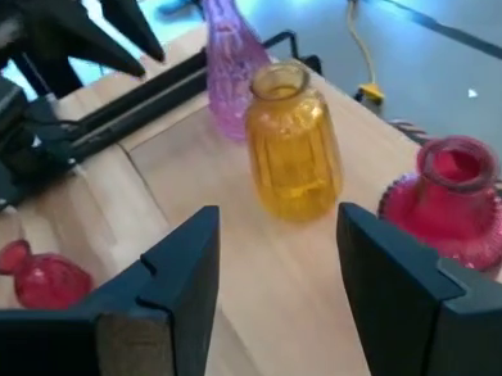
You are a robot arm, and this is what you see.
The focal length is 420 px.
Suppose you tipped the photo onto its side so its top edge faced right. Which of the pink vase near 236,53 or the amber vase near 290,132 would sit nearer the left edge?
the amber vase
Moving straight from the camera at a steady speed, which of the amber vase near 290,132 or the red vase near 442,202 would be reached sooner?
the red vase
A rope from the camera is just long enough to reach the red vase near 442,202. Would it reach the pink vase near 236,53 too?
no
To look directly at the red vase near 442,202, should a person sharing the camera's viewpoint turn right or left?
right
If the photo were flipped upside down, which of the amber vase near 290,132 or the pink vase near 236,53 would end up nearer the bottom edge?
the pink vase
